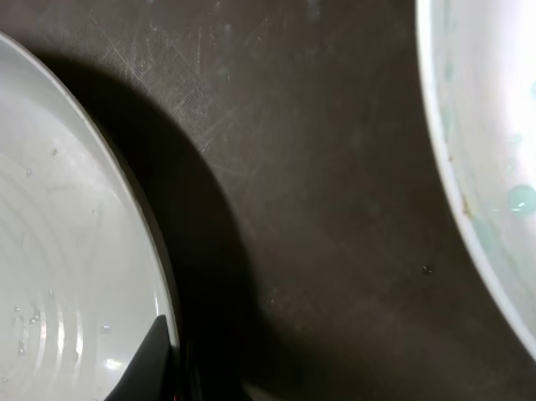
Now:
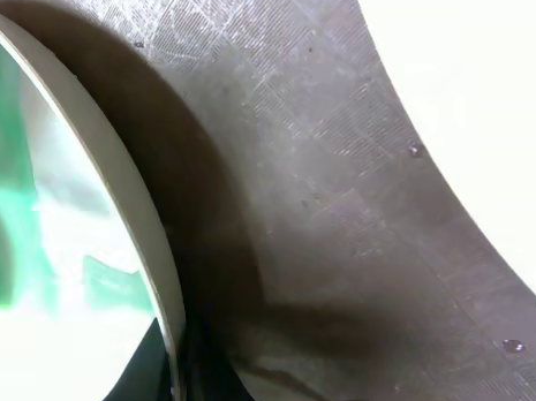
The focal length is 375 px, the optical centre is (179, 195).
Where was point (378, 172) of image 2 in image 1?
[396, 282]
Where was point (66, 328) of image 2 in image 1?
out of view
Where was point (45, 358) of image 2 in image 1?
out of view
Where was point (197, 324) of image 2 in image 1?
on the gripper
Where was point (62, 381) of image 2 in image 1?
out of view
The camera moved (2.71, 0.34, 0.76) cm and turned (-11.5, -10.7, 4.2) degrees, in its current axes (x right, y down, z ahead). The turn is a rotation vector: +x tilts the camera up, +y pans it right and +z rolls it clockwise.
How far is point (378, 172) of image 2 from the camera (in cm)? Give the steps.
Match in image 1: (396, 282)
Lens distortion: small
Corrected for the turn = (396, 282) rotated by (11.5, 10.7, -4.2) degrees = (499, 191)
Parallax in x = 499 - 378 = 121 px
Pixels from centre = 499 - 179 = 320 px
Depth = (focal length * move right - pixels from centre * move ahead) / parallax = (375 * 2.71 - 320 * 0.76) / 121 = (1016.25 - 243.2) / 121 = 773.05 / 121 = 6.4 cm
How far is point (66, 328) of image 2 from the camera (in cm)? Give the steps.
Match in image 1: out of view, so can't triangulate
Depth by eye ~ 12.7 cm
